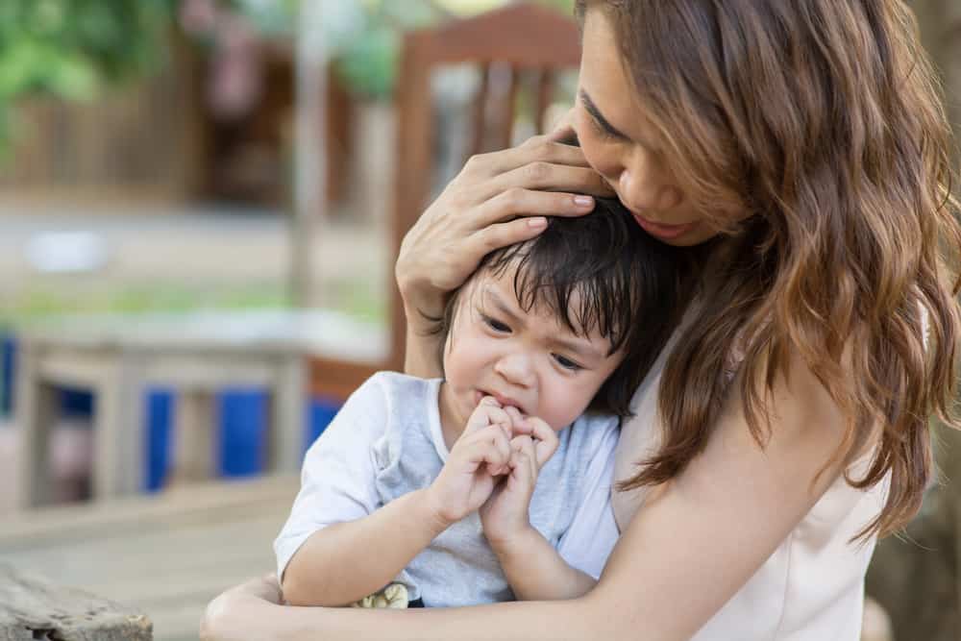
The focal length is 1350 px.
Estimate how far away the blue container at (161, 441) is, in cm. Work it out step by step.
Opposite edges: (161, 389), (155, 491)
Real span ≈ 34.6 cm
Span in the image = √((161 − 155)² + (491 − 389)²) = 102 px
Distance from the camera = focal length × real span / span in the image = 1350 × 34.6 / 102 = 457.9 cm
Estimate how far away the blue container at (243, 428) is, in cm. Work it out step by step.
Opposite edges: (244, 389), (243, 476)
Real span ≈ 31.1 cm
Span in the image = √((244 − 243)² + (476 − 389)²) = 87 px
Distance from the camera = focal length × real span / span in the image = 1350 × 31.1 / 87 = 482.6 cm
